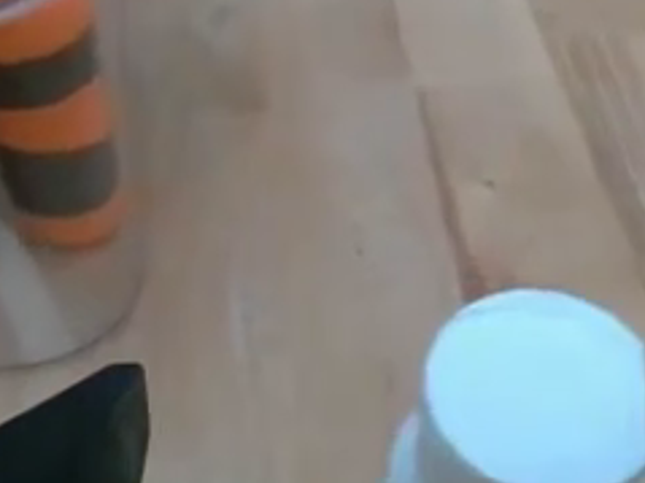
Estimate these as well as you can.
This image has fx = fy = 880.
Straight-line distance, the standing white-capped bottle at [516, 473] to the spot at pixel [476, 422]?
7mm

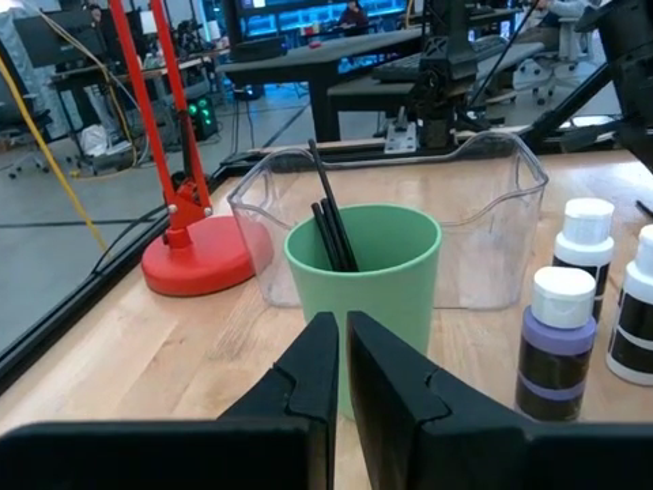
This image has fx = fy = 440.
Straight-line distance, the spot at pixel [25, 31] to the green cup at [363, 294]?
A: 8655mm
B: 16505mm
C: 4538mm
C: 4538mm

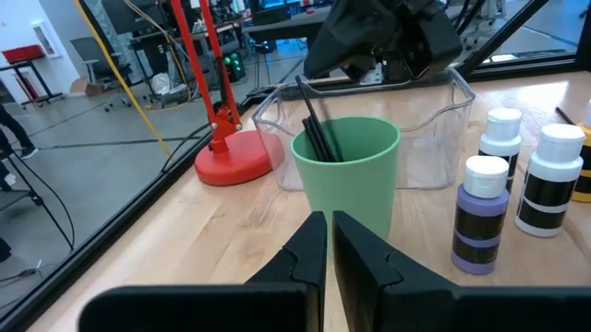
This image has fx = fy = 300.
Straight-line distance, the spot at pixel [273, 148] to the green cup at [346, 171]?
A: 309mm
B: 70mm
C: 115mm
D: 188mm
D: 188mm

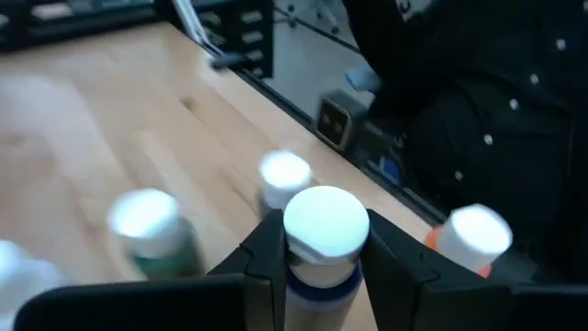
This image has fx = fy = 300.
Straight-line distance, the blue paint bottle at [323, 241] to the spot at pixel [173, 271]?
A: 47mm
B: 99mm
B: 99mm

